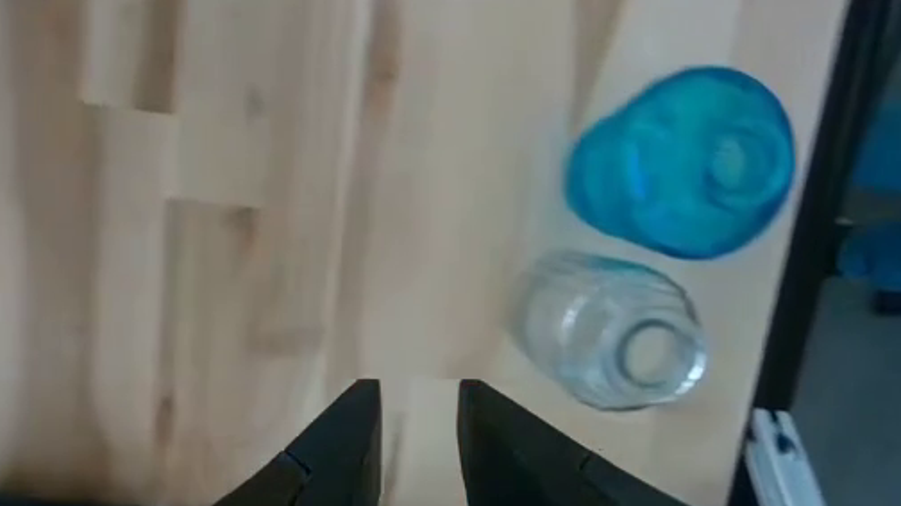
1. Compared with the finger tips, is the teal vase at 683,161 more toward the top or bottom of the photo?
top
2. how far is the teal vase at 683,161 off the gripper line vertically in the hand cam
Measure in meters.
up 0.034 m
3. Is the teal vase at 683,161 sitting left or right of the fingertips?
right
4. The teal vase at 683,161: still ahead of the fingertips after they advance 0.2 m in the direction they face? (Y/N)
N
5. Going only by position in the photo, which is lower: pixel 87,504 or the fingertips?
pixel 87,504
